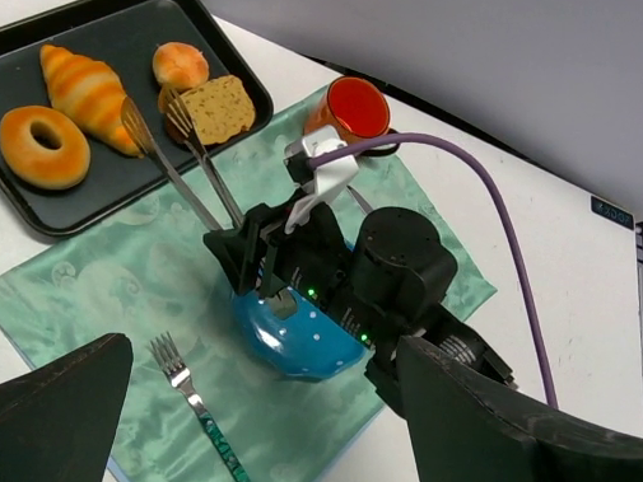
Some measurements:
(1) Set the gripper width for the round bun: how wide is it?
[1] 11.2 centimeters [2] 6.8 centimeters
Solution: [2]
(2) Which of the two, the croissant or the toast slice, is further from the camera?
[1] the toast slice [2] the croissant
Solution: [1]
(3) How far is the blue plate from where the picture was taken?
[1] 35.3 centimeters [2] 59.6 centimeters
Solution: [2]
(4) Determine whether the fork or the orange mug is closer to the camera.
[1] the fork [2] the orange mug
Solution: [1]
